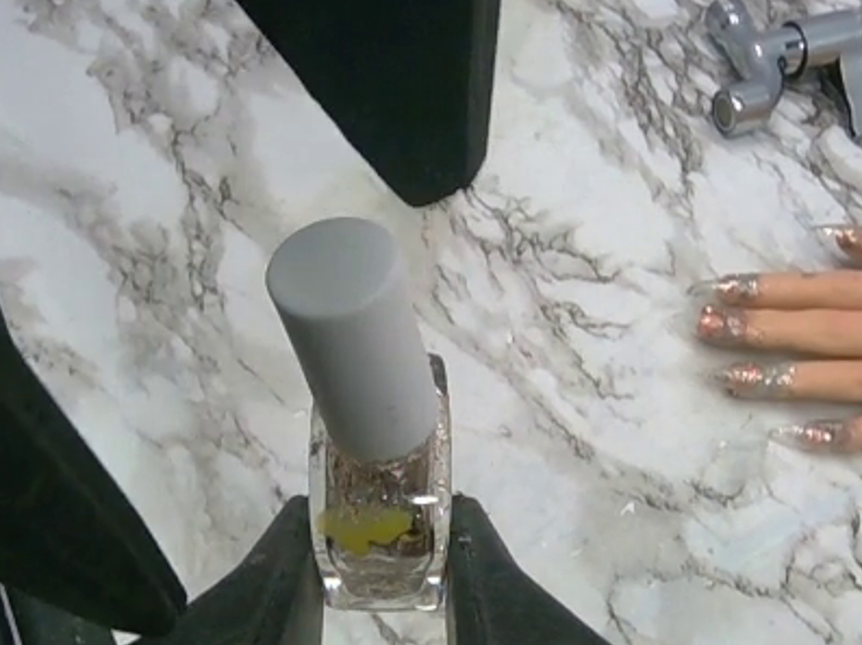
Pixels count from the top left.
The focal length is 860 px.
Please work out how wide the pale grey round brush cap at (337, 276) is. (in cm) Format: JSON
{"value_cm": 1.4}
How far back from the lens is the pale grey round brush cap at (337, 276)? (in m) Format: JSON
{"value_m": 0.095}
